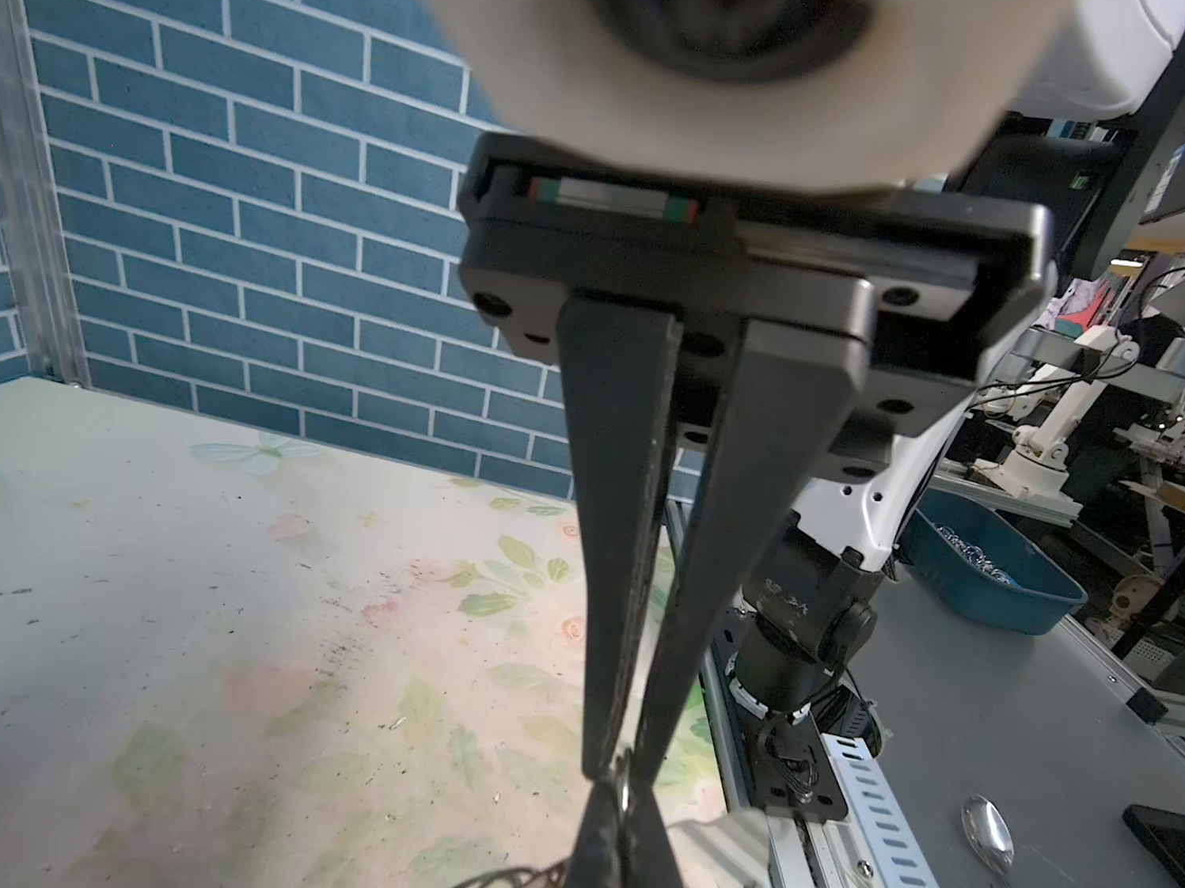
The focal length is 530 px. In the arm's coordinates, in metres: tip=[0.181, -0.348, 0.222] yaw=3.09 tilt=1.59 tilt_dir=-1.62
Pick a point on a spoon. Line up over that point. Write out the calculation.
Spoon: pixel (988, 835)
Going straight down, the gripper lands: below the picture
Offset right in the picture: about 0.322 m
Offset up in the picture: about 0.172 m
Picture right, in the arm's axes = (cos(yaw), sin(yaw)) = (cos(3.09), sin(3.09)) = (-0.999, 0.052)
Picture up, in the arm's axes = (-sin(yaw), cos(yaw)) = (-0.052, -0.999)
Move = offset right * picture right + offset up * picture up = 0.322 * (-0.999, 0.052) + 0.172 * (-0.052, -0.999) = (-0.331, -0.155) m
Goal = tip + move = (0.181, -0.348) + (-0.331, -0.155) = (-0.150, -0.503) m
Distance to move = sqrt((-0.331)^2 + (-0.155)^2) = 0.365 m
Already lined up (within 0.02 m)? 0.365 >= 0.02, so no
